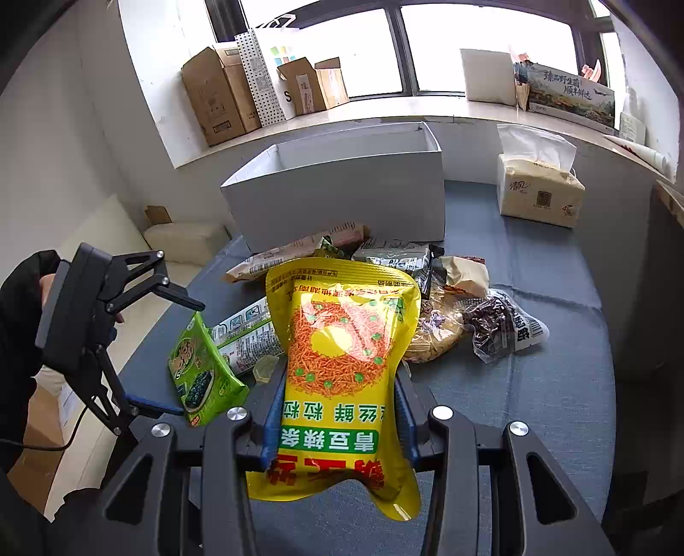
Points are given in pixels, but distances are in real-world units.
distance point (x=488, y=235) to point (x=504, y=130) ... 0.174 metres
Euclidean point (x=261, y=435)–point (x=299, y=412) ... 0.020 metres
depth at point (x=274, y=136) ... 0.532 metres
closer one (point (x=305, y=412), point (x=504, y=130)) ... point (x=305, y=412)
point (x=443, y=434) camera range ... 0.067 metres
depth reading for point (x=299, y=412) ... 0.088 metres
closer to viewer point (x=488, y=235) vs point (x=261, y=435) ... point (x=261, y=435)
